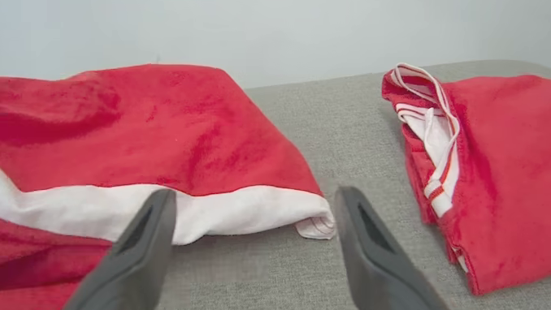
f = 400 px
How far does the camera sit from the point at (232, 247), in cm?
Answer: 23.7 cm.
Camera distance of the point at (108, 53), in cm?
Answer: 62.9 cm.
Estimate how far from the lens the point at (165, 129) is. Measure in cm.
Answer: 26.1 cm.
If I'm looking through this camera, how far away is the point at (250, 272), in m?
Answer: 0.221 m.
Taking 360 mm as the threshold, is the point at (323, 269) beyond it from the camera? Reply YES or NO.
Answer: NO.
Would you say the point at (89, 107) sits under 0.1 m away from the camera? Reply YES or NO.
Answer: NO.
